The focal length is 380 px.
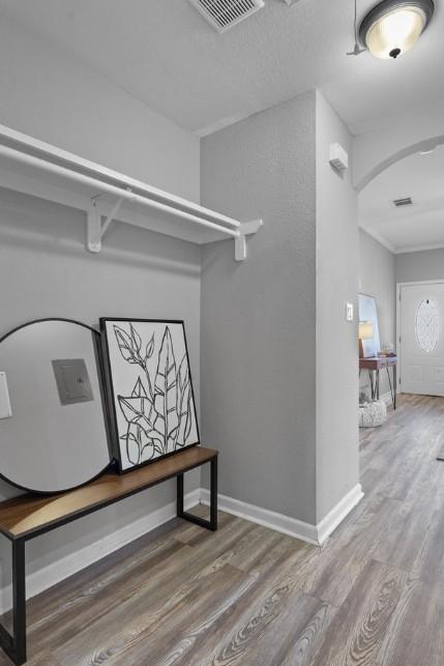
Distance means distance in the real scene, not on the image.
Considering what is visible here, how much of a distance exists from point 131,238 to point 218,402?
1222 mm

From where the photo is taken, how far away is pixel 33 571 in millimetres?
1782

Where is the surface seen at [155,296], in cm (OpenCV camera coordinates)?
(-42, -23, 240)

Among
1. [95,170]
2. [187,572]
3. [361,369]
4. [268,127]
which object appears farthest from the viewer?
[361,369]

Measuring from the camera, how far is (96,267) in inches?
80.3

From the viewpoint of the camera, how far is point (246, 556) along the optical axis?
210cm

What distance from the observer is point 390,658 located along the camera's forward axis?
1486 mm

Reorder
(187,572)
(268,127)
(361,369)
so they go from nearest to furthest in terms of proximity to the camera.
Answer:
(187,572), (268,127), (361,369)

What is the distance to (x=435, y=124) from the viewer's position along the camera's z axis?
2.39 meters

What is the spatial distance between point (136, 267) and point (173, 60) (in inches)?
44.2

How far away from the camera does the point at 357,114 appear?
2.50m

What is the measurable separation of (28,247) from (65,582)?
160 cm

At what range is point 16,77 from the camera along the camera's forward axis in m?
1.68

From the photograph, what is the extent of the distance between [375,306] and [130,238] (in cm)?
502

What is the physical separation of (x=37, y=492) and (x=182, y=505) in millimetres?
1105

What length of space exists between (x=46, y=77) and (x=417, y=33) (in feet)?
5.68

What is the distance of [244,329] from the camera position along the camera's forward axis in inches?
99.2

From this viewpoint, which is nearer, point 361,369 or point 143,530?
point 143,530

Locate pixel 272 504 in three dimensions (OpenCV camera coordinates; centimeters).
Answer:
(31, 105, 240)

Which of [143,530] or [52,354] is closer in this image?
[52,354]

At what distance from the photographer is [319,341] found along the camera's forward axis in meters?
2.25

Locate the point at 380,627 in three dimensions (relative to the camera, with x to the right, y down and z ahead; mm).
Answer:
(645, 1195, 1635)
